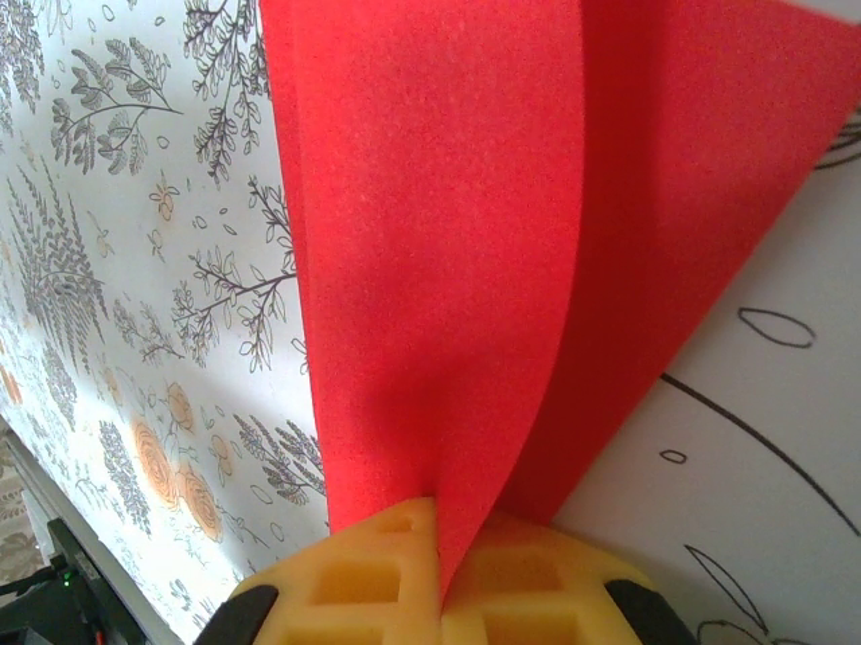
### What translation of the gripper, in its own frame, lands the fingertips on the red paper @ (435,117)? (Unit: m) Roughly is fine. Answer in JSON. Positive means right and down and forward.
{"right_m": 0.00, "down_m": -0.07, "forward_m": 0.00}

